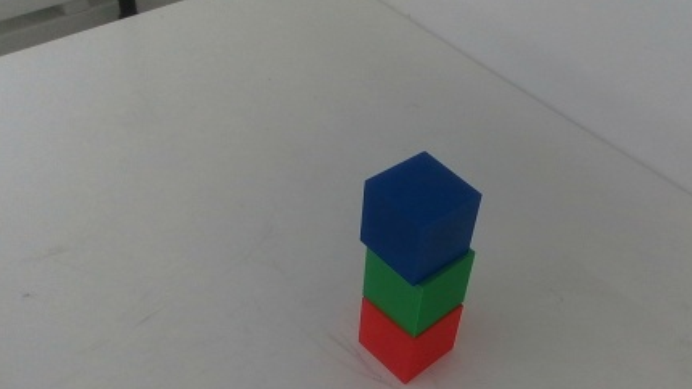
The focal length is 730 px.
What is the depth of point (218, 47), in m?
0.757
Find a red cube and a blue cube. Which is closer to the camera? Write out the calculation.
Red cube: pixel (406, 352), depth ≈ 48.8 cm
Blue cube: pixel (420, 211), depth ≈ 41.4 cm
Comparison: 41.4 < 48.8
Answer: blue cube
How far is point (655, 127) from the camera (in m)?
0.697
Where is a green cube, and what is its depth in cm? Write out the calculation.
Location: (412, 304)
Edges: (364, 292), (464, 292)
Apparent size = 464 - 364 = 100 px
Actual size ≈ 6.6 cm
Depth = focal length × actual size / apparent size = 730 × 6.6 / 100 = 48.2 cm
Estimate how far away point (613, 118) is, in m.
0.725
